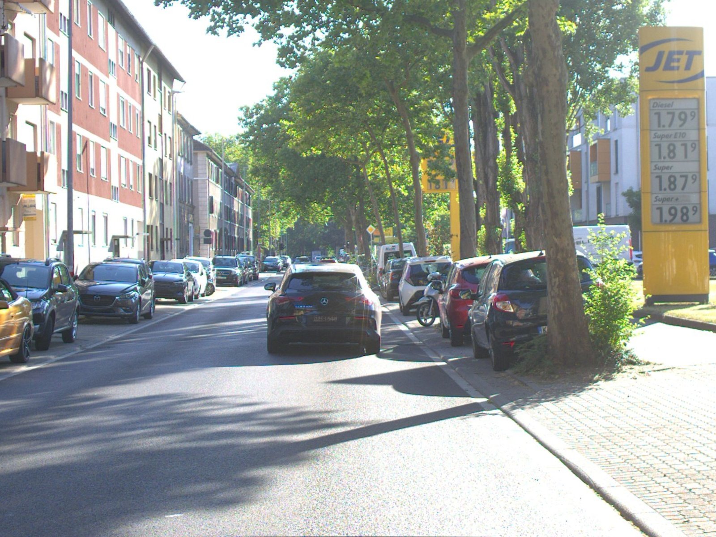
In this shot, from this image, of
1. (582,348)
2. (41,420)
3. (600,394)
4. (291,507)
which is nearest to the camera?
(291,507)

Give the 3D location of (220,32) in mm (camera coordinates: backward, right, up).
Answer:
(-33492, -3005, 5128)

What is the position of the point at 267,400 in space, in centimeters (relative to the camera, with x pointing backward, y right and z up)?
(-1611, -95, -137)

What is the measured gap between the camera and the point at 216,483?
10.1 meters

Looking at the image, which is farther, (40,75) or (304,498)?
(40,75)

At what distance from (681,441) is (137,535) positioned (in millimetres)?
5284

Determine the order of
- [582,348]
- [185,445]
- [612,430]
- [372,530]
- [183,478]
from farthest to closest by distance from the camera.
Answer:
[582,348] → [612,430] → [185,445] → [183,478] → [372,530]

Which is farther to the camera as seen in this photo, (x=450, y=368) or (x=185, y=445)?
(x=450, y=368)

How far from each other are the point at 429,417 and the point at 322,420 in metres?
1.12

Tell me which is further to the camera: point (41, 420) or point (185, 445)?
point (41, 420)

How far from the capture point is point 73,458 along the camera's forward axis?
37.7 ft

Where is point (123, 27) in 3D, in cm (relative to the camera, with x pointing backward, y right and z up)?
(-6680, -1024, 1047)

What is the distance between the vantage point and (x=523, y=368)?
1957 centimetres

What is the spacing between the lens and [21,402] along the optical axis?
16.6 metres

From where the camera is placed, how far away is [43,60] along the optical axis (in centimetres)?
4431

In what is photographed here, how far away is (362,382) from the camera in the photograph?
60.7ft

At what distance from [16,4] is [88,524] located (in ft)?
111

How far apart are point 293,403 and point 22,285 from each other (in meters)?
8.60

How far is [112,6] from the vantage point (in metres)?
63.7

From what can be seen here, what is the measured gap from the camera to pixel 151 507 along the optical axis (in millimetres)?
9105

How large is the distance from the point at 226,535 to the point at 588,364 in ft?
34.3

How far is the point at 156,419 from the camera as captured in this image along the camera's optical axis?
46.7 ft

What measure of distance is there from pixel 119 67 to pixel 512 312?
157 feet
